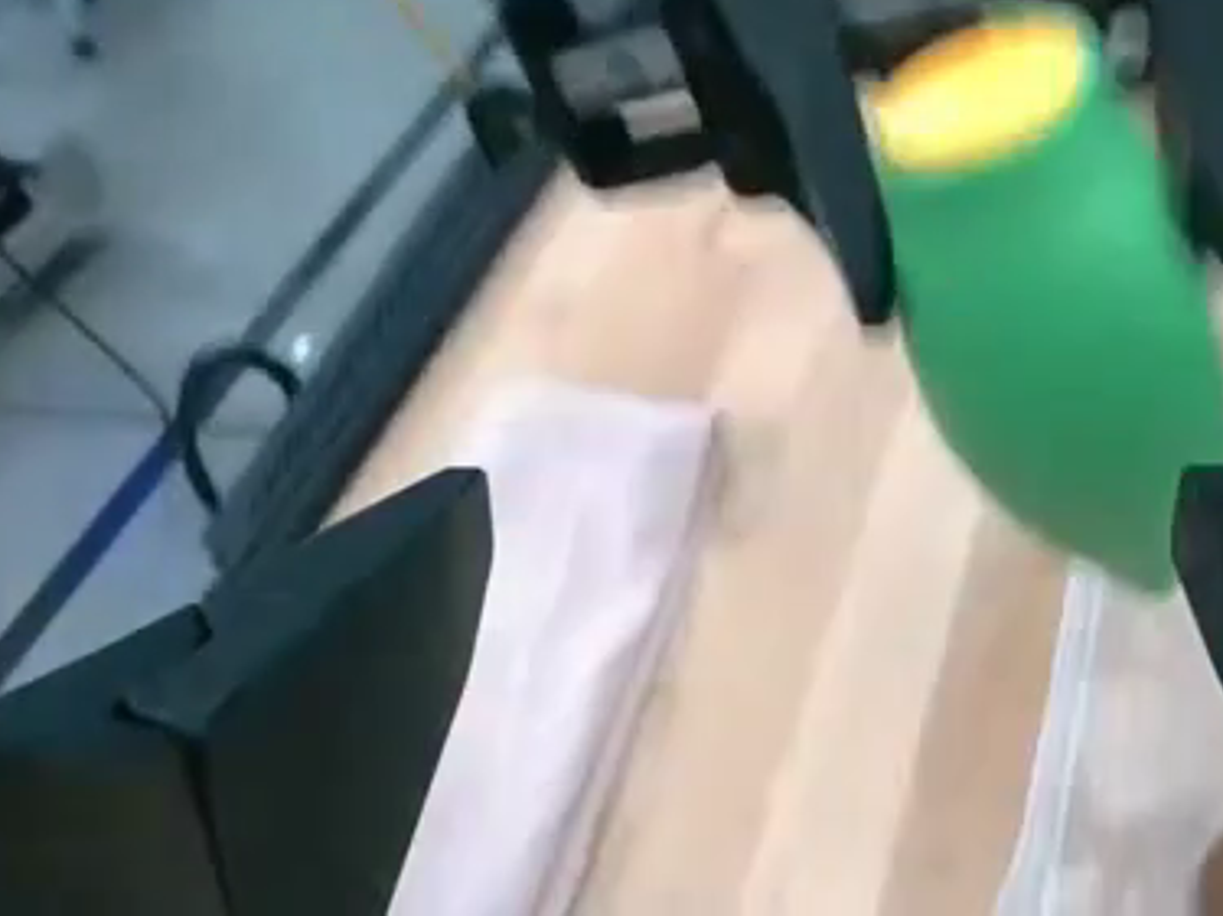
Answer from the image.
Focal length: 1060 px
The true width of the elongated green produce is 38 mm.
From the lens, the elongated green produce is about 132 mm away.
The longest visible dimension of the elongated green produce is 86 mm.
